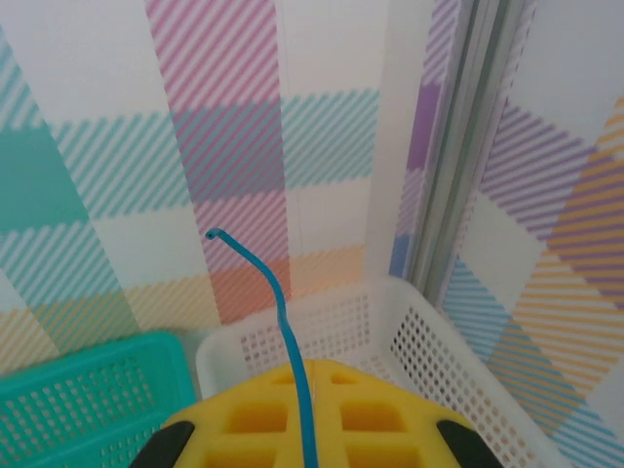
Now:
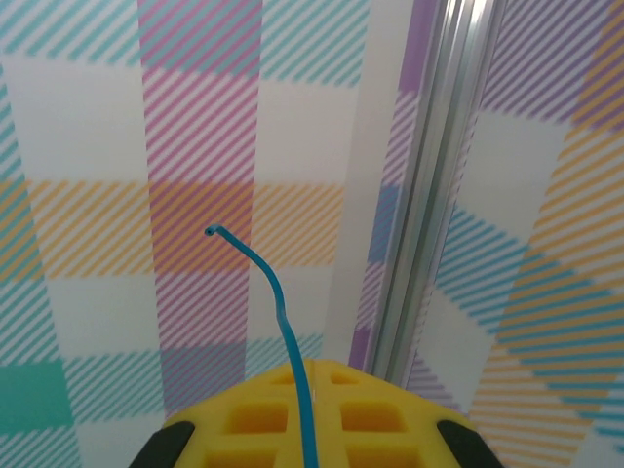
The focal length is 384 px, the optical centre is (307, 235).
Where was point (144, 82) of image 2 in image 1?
out of view
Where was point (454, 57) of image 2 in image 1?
out of view
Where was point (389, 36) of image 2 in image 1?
out of view
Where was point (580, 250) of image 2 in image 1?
out of view
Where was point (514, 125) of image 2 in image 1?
out of view
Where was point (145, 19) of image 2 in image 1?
out of view
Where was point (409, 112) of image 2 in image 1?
out of view
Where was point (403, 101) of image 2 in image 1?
out of view
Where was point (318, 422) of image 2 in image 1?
on the gripper
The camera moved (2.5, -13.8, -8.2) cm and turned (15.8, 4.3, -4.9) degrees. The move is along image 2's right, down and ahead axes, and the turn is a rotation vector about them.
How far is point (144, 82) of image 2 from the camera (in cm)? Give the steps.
Same point in image 1: out of view, so can't triangulate
Estimated depth ≈ 28.6 cm
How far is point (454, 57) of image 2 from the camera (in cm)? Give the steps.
Same point in image 1: out of view, so can't triangulate
Estimated depth ≈ 32.3 cm
